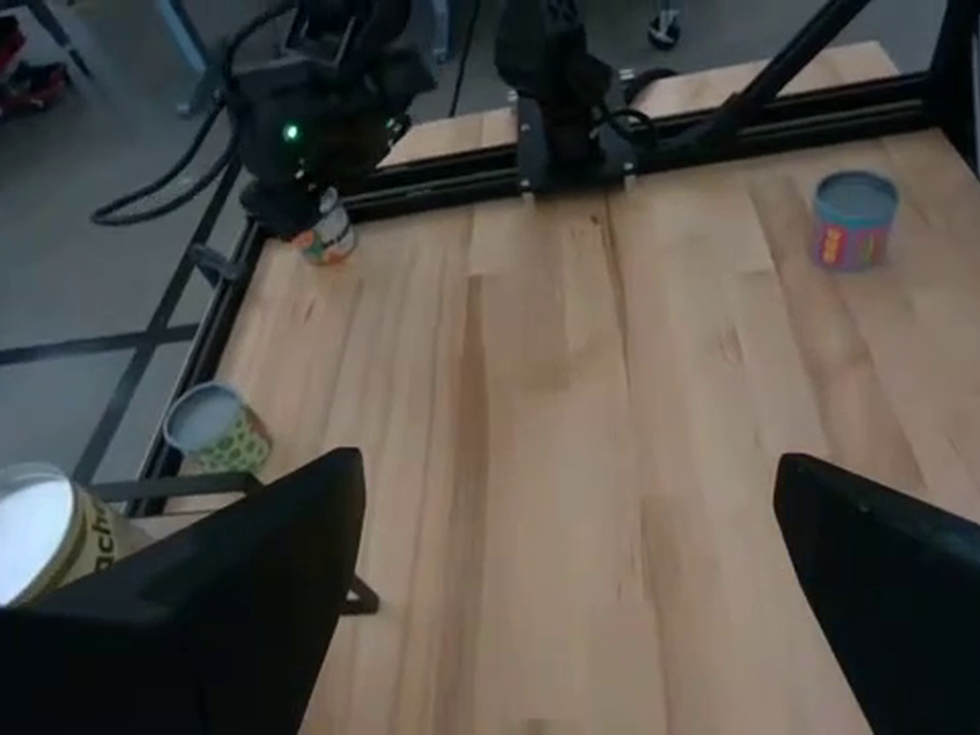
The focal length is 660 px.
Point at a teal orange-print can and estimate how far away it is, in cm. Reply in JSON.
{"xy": [858, 201], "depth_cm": 53.4}
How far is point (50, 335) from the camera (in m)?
2.205
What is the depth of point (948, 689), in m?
0.072
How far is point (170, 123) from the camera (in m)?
3.125
